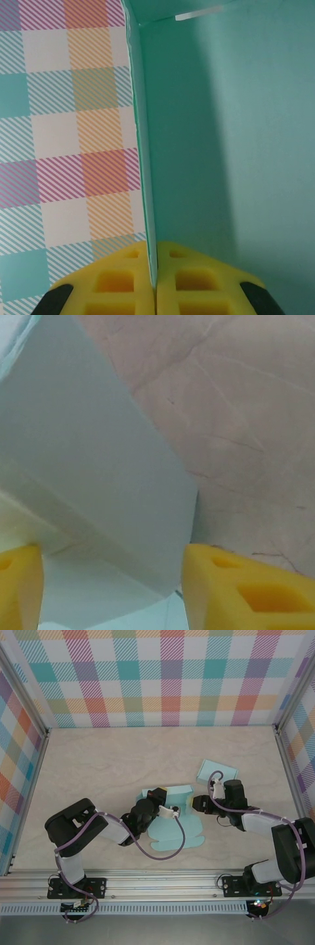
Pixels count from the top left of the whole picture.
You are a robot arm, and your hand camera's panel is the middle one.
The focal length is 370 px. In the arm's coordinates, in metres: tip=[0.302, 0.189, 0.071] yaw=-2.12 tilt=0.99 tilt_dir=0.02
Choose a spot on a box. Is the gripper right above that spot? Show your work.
Box: pixel (63, 444)
Spot straight below the gripper: (122, 563)
Error right in the picture ≈ 0.003 m
Error up in the picture ≈ 0.026 m
Picture right, in the arm's axes = (cos(yaw), sin(yaw)) = (cos(-2.12), sin(-2.12)) = (-0.522, -0.853)
Picture up, in the arm's axes = (-sin(yaw), cos(yaw)) = (0.853, -0.522)
Move = error right × picture right + error up × picture up = 0.003 × (-0.522, -0.853) + 0.026 × (0.853, -0.522) = (0.021, -0.016) m
Target = tip + move = (0.302, 0.189) + (0.021, -0.016) = (0.323, 0.173) m
Distance to move = √(0.021² + (-0.016)²) = 0.026 m
Lined up (within 0.02 m)? 0.026 ≥ 0.02, so no
